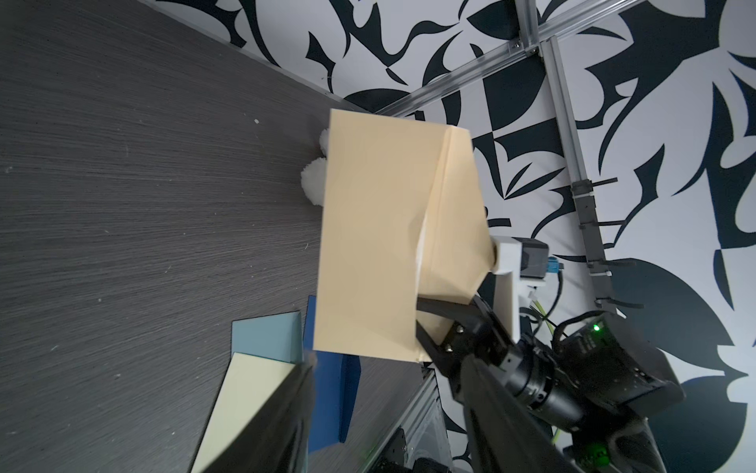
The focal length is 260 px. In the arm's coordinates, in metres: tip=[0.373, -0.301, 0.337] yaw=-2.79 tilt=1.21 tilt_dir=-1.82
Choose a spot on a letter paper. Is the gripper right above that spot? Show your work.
Letter paper: at (421, 246)
Going straight down, the gripper lands at: (114, 360)
Error right in the image: about 0.116 m
Error up in the image: about 0.089 m
Image right, in the arm's axes = (cos(yaw), sin(yaw)) = (cos(-2.79), sin(-2.79)) = (-0.939, -0.344)
Image up, in the arm's axes = (-sin(yaw), cos(yaw)) = (0.344, -0.939)
Move = error right * image right + error up * image up = 0.116 * (-0.939, -0.344) + 0.089 * (0.344, -0.939) = (-0.078, -0.123) m
Target = tip + move = (0.373, -0.301) + (-0.078, -0.123) = (0.295, -0.424) m
Distance to move = sqrt((-0.078)^2 + (-0.123)^2) = 0.146 m
Lined up (within 0.02 m)? 0.146 >= 0.02, so no
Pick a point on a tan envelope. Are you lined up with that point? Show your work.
Tan envelope: at (367, 229)
Going straight down, the gripper lands at: (114, 360)
Error right in the image: about 0.083 m
Error up in the image: about 0.102 m
Image right, in the arm's axes = (cos(yaw), sin(yaw)) = (cos(-2.79), sin(-2.79)) = (-0.939, -0.344)
Image up, in the arm's axes = (-sin(yaw), cos(yaw)) = (0.344, -0.939)
Move = error right * image right + error up * image up = 0.083 * (-0.939, -0.344) + 0.102 * (0.344, -0.939) = (-0.043, -0.124) m
Target = tip + move = (0.373, -0.301) + (-0.043, -0.124) = (0.330, -0.425) m
Distance to move = sqrt((-0.043)^2 + (-0.124)^2) = 0.131 m
Lined up (within 0.02 m)? 0.131 >= 0.02, so no
